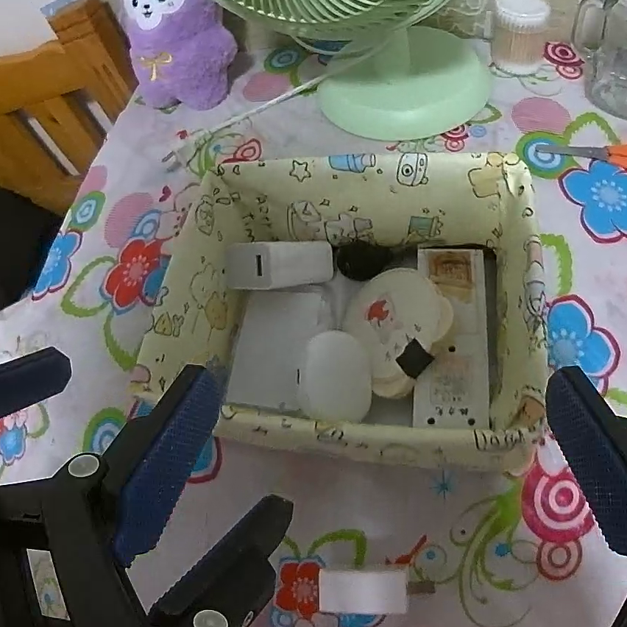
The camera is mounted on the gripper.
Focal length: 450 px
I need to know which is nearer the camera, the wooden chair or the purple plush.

The purple plush.

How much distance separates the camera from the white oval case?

Around 23.8 centimetres.

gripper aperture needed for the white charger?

Around 2.9 centimetres.

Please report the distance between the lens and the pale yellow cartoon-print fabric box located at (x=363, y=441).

Around 17.3 centimetres.

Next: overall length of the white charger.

Around 7.0 centimetres.

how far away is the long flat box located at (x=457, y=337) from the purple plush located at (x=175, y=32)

Around 39.3 centimetres.

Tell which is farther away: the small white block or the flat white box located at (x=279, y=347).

The flat white box.

